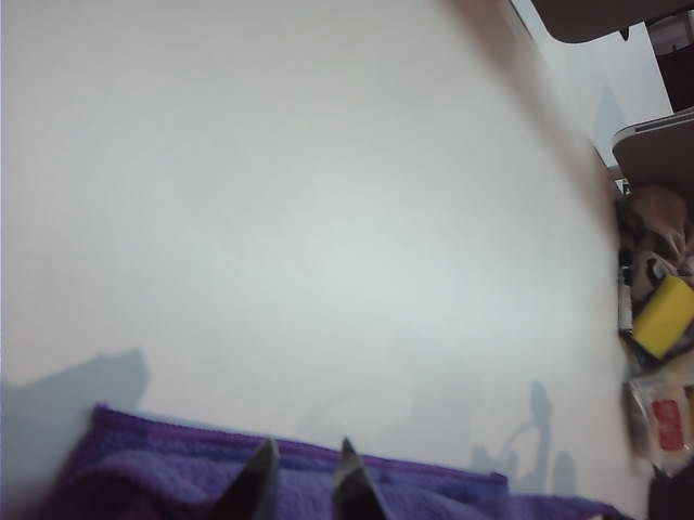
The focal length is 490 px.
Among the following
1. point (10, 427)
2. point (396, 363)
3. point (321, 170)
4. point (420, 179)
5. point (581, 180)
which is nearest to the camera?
point (10, 427)

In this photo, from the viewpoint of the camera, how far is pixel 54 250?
0.147 meters

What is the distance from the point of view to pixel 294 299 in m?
0.219

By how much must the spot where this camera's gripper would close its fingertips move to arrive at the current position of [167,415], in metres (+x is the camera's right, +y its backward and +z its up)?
(-0.055, -0.072, -0.014)

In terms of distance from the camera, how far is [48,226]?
0.146 m

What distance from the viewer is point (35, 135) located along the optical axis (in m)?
0.146

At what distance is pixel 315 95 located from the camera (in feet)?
0.807

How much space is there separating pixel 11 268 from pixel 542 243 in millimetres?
444

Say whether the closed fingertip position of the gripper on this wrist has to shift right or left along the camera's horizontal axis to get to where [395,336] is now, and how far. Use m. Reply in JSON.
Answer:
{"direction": "right", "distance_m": 0.031}

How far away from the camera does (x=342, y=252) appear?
0.813 feet

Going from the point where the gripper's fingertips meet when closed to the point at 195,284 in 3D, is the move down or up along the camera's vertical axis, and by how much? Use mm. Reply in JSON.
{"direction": "up", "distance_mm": 29}

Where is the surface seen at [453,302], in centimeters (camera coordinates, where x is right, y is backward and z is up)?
(6.6, -33.2, -2.8)

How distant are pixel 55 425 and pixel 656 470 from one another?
34.22 inches

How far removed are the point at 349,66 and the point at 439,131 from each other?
3.81 inches

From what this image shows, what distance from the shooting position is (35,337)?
0.459ft

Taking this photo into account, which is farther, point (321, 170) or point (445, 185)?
point (445, 185)

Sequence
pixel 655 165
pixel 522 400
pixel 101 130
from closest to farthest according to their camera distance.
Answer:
1. pixel 101 130
2. pixel 522 400
3. pixel 655 165

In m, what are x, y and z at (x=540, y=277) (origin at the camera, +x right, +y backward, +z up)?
(0.175, -0.468, -0.016)

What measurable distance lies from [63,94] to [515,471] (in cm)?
37.3

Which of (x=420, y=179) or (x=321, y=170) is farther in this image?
(x=420, y=179)

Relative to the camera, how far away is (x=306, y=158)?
0.773 ft

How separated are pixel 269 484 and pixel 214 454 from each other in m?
0.103

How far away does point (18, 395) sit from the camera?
13.5cm

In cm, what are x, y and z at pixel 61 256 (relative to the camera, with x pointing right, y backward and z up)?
(-8.8, -14.8, 0.2)

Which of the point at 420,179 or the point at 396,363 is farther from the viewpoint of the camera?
the point at 420,179

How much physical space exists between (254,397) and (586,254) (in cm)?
51.9

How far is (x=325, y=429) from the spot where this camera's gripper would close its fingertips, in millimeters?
136
